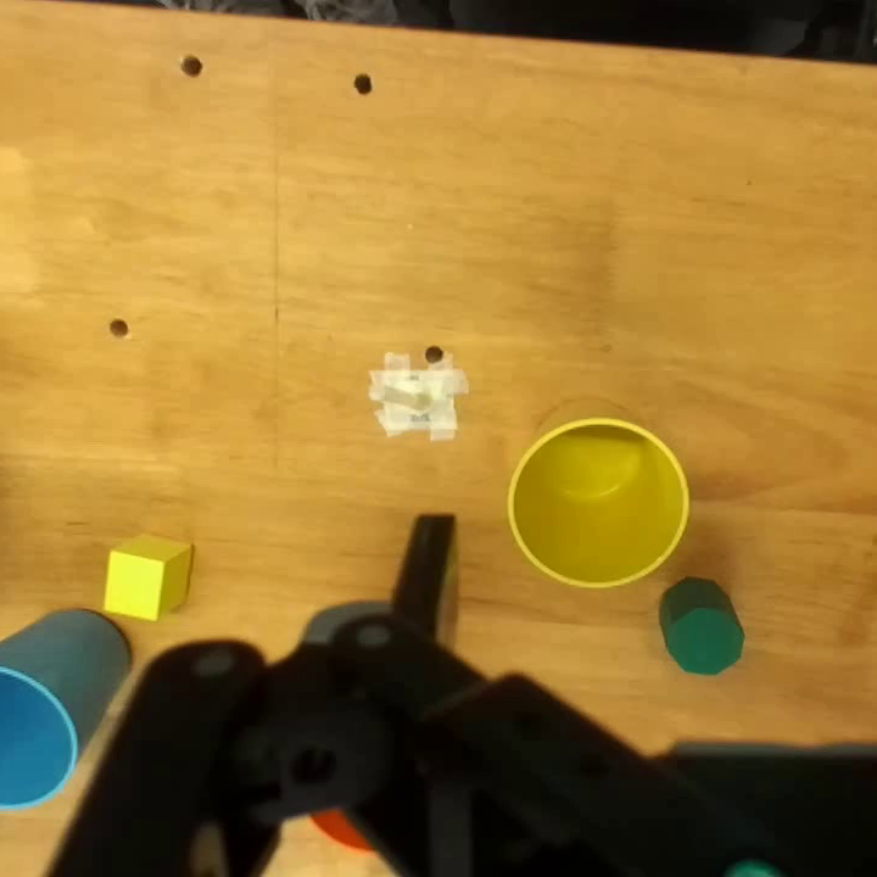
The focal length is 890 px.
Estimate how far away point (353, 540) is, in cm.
48.2
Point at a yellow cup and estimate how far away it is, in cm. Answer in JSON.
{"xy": [599, 489], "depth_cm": 46.8}
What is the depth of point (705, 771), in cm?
9.2
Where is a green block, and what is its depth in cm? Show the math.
Position in the image: (702, 631)
Endpoints: (681, 580), (718, 672)
Apparent span = sqrt((718 - 681)^2 + (672 - 580)^2) = 99 px
Actual span ≈ 5.0 cm
Distance from the camera = focal length * actual span / apparent span = 890 * 5.0 / 99 = 44.9 cm
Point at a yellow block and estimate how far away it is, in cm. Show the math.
Position in the image: (150, 562)
Endpoints: (142, 617), (153, 536)
Apparent span = sqrt((153 - 142)^2 + (617 - 536)^2) = 82 px
Actual span ≈ 4.2 cm
Distance from the camera = focal length * actual span / apparent span = 890 * 4.2 / 82 = 45.6 cm
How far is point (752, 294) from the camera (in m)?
0.44
